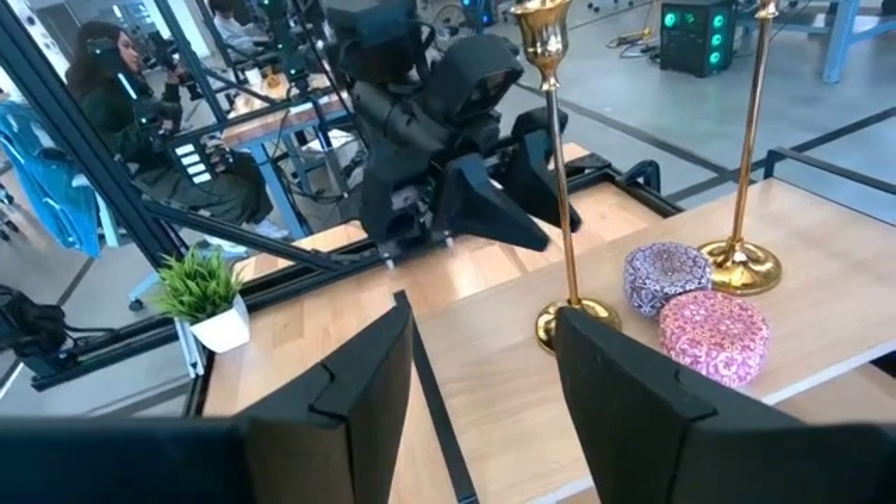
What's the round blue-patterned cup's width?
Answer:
6.5 cm
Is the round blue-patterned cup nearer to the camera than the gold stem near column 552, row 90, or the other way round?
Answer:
the gold stem
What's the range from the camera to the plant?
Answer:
62.6 cm
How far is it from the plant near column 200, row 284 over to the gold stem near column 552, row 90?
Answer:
56.0 cm
